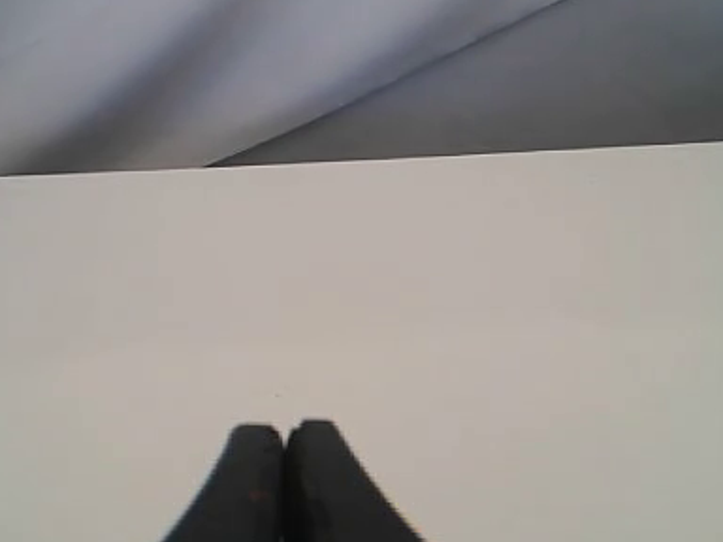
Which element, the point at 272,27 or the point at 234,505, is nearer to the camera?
the point at 234,505

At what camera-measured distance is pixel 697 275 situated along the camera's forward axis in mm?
545

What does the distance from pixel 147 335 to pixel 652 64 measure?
667 millimetres

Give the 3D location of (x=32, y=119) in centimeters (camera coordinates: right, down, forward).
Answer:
(-32.9, -15.2, 90.7)

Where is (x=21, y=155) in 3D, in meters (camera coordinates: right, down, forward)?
(-0.348, -0.119, 0.926)

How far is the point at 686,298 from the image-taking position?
0.52 metres

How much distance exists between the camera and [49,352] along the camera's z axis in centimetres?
48.0

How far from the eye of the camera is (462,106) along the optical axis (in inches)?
37.92

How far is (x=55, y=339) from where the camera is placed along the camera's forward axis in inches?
19.35

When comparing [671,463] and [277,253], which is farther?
[277,253]

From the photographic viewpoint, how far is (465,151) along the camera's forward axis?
98.9 centimetres

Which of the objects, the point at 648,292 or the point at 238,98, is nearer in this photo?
the point at 648,292

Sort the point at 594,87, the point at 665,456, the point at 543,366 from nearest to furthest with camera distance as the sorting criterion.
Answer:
the point at 665,456 → the point at 543,366 → the point at 594,87

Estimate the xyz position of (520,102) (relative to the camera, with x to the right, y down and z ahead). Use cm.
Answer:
(16.1, -17.2, 96.9)

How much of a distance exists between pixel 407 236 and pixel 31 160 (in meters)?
0.51

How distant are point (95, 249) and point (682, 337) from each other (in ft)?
1.13

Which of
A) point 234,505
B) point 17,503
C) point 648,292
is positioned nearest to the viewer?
point 234,505

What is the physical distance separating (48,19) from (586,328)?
61.3cm

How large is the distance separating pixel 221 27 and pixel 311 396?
1.768 feet

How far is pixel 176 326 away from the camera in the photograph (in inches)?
19.75

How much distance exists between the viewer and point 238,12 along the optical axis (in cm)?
88.1

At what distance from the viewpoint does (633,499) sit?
0.39 m

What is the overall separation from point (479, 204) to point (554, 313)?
0.444 feet
